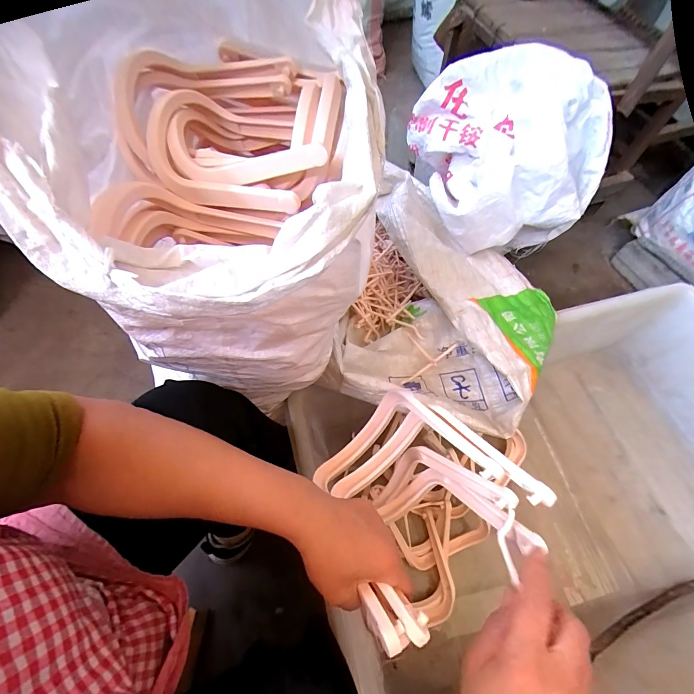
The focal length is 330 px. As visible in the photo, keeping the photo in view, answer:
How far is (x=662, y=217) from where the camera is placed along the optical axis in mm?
814

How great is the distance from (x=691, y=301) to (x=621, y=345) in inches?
6.87

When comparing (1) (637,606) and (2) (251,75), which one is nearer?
(2) (251,75)

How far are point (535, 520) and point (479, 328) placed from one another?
449 mm

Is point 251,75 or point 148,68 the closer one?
point 148,68

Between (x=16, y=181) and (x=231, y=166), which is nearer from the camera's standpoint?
(x=16, y=181)

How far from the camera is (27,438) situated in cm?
22.5

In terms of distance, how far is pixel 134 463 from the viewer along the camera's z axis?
0.260 m

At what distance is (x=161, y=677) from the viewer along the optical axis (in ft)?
0.939

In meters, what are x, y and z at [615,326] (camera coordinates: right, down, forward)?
(0.592, -0.045, 0.738)

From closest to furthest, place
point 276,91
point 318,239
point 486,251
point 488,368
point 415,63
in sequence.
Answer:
point 318,239
point 276,91
point 488,368
point 486,251
point 415,63

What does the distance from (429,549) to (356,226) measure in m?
0.656

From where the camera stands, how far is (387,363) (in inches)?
23.51

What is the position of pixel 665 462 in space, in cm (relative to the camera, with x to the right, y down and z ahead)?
(69.5, 25.1, 73.1)

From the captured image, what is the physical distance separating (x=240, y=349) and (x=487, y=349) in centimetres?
37.5

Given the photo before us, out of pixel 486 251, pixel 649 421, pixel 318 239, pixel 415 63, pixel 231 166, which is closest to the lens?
pixel 318 239

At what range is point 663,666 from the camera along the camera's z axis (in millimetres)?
490

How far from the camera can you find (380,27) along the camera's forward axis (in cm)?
117.0

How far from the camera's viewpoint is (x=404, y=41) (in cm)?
130.6

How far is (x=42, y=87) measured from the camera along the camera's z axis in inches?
10.50

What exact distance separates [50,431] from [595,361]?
3.359 feet

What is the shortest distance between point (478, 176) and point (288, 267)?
0.628 meters

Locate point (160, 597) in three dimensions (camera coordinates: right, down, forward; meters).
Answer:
(-0.188, 0.253, 0.338)
